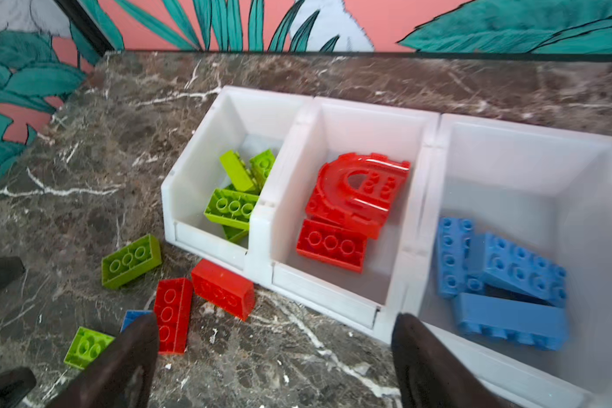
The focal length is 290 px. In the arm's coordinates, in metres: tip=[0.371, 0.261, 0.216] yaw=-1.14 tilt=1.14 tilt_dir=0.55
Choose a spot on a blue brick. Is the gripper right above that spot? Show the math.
Blue brick: pixel (527, 323)
Going straight down, the gripper lands at: (333, 374)
Offset right in the image ≈ 0.142 m
Offset up in the image ≈ 0.021 m
Image right, in the arm's axes = (cos(yaw), sin(yaw)) = (cos(-1.14), sin(-1.14)) = (0.418, -0.909)
Image up, in the arm's axes = (-sin(yaw), cos(yaw)) = (0.909, 0.418)
Move = offset right × image right + offset up × image up = 0.142 × (0.418, -0.909) + 0.021 × (0.909, 0.418) = (0.078, -0.120) m
Goal = tip + move = (0.371, 0.261) + (0.078, -0.120) = (0.449, 0.141) m
Length of the move = √(0.078² + (-0.120)²) = 0.143 m
Lined up (within 0.02 m)? 0.143 ≥ 0.02, so no
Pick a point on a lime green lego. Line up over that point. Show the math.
Lime green lego: pixel (137, 258)
Going straight down, the gripper lands at: (333, 374)
Offset right in the image ≈ -0.205 m
Offset up in the image ≈ 0.107 m
Image right, in the arm's axes = (cos(yaw), sin(yaw)) = (cos(-1.14), sin(-1.14)) = (0.418, -0.909)
Image up, in the arm's axes = (-sin(yaw), cos(yaw)) = (0.909, 0.418)
Move = offset right × image right + offset up × image up = -0.205 × (0.418, -0.909) + 0.107 × (0.909, 0.418) = (0.012, 0.231) m
Goal = tip + move = (0.371, 0.261) + (0.012, 0.231) = (0.383, 0.492) m
Length of the move = √(0.012² + 0.231²) = 0.231 m
Lined up to begin with (within 0.02 m)? 0.231 ≥ 0.02, so no
